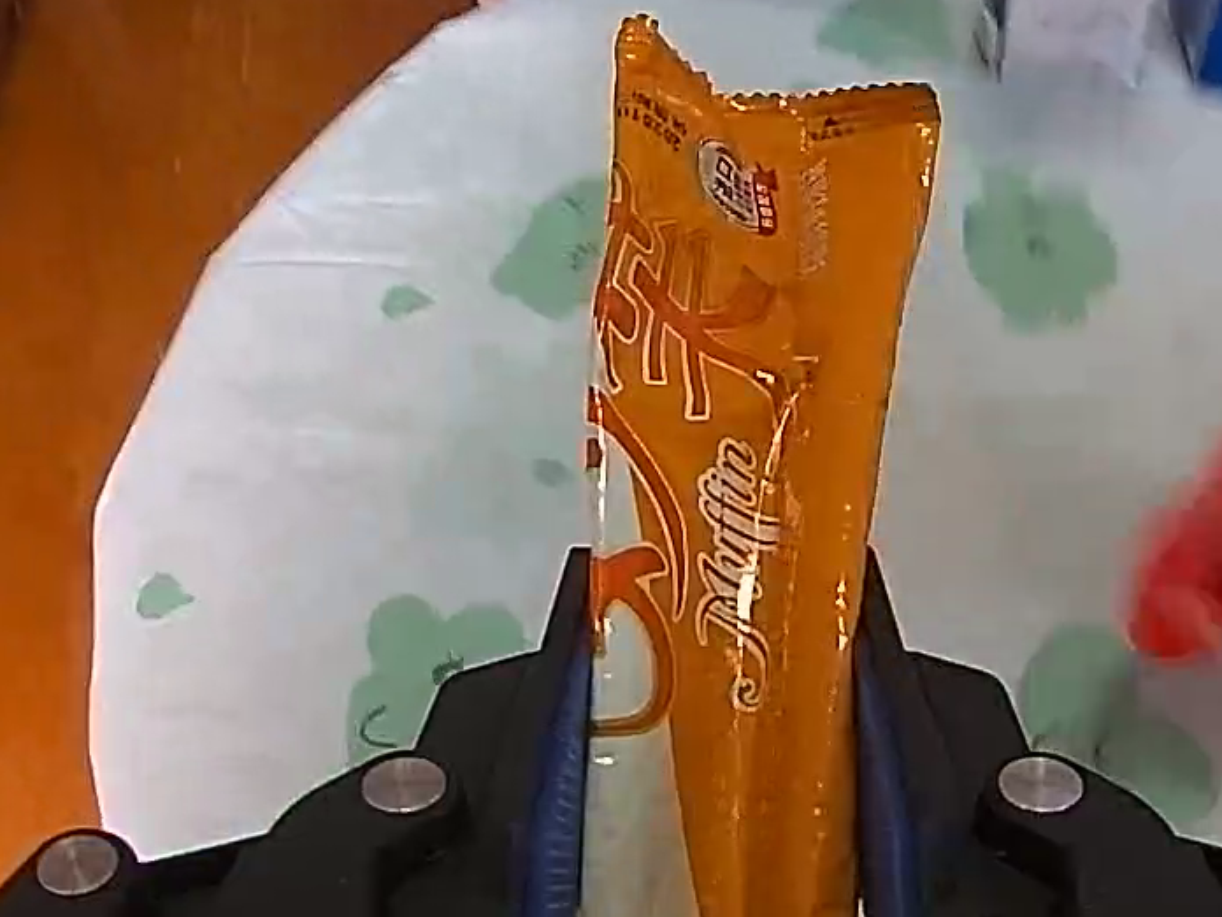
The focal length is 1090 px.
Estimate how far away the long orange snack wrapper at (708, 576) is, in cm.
10.9
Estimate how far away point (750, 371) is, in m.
0.114
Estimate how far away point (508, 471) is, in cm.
24.3
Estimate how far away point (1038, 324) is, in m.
0.280
